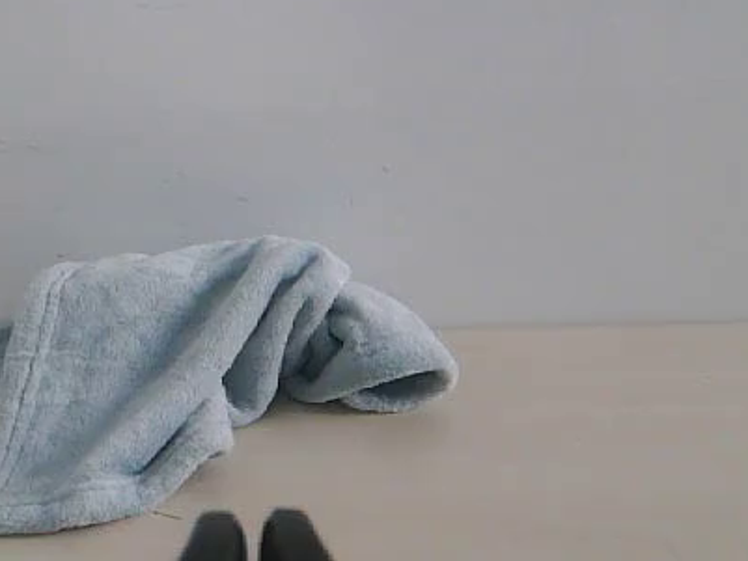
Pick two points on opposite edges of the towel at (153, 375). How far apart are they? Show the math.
Real size ≈ 14.0 cm
Endpoints: (109, 260), (191, 472)
Size in pixels = sqrt((191 - 109)^2 + (472 - 260)^2) = 227 px
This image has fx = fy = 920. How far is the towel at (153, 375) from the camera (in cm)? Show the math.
Depth = focal length * real size / size in pixels = 920 * 14.0 / 227 = 56.7 cm
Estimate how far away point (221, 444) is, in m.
0.52
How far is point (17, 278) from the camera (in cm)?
72.6
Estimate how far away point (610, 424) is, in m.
0.54
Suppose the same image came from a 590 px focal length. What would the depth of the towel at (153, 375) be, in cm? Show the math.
Depth = focal length * real size / size in pixels = 590 * 14.0 / 227 = 36.4 cm
